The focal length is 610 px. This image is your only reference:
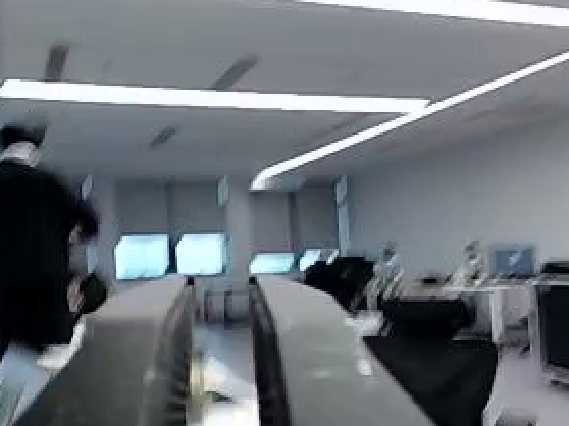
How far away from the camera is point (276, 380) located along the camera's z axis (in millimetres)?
71

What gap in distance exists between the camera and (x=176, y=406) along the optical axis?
0.226 ft

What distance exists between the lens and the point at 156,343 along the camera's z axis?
7.3 centimetres

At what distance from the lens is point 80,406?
0.06 m

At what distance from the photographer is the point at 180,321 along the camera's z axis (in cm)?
8.1

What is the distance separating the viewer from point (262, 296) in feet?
0.30

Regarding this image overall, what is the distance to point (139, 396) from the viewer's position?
0.211ft

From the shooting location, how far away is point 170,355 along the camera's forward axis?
7.3 cm
